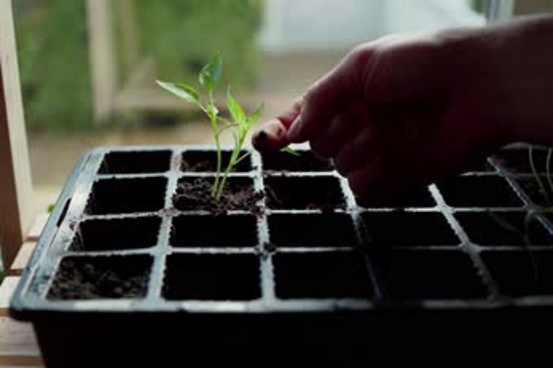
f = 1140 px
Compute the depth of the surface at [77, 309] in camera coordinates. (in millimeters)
473 mm
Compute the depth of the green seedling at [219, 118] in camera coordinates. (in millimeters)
609 mm
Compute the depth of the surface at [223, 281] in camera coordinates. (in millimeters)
523 mm
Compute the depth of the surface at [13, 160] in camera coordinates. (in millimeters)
622 mm
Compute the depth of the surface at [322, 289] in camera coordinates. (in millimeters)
519 mm
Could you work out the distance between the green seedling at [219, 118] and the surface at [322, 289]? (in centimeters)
13.3 cm
